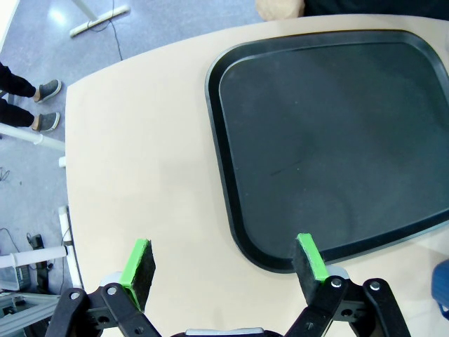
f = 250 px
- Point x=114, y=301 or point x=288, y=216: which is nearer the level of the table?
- Point x=288, y=216.
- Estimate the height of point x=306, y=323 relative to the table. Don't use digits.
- Nineteen centimetres.
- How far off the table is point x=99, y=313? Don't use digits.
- Nineteen centimetres.
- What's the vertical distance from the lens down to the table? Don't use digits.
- Twenty-seven centimetres.
